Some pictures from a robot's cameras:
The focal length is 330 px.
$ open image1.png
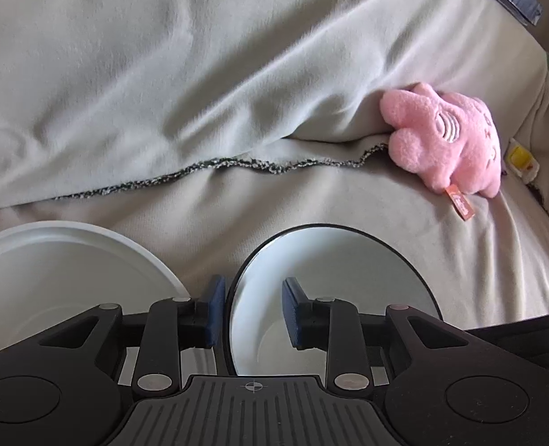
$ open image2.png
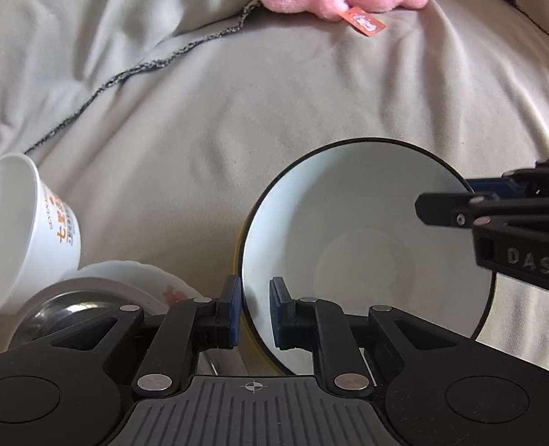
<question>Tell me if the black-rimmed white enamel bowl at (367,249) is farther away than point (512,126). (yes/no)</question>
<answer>no</answer>
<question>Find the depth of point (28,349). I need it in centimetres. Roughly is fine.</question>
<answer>approx. 6 centimeters</answer>
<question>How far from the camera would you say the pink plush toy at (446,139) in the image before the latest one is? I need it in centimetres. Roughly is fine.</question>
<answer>approx. 36 centimeters</answer>
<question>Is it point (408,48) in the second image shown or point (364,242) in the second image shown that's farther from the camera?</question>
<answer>point (408,48) in the second image shown</answer>
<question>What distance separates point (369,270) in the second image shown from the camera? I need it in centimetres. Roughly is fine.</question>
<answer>approx. 17 centimeters</answer>
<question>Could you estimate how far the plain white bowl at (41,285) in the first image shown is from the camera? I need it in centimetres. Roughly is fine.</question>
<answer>approx. 15 centimeters</answer>
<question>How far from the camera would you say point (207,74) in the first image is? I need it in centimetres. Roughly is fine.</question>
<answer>approx. 26 centimeters</answer>
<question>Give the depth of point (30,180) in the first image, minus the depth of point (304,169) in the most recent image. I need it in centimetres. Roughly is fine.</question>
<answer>6 centimeters</answer>
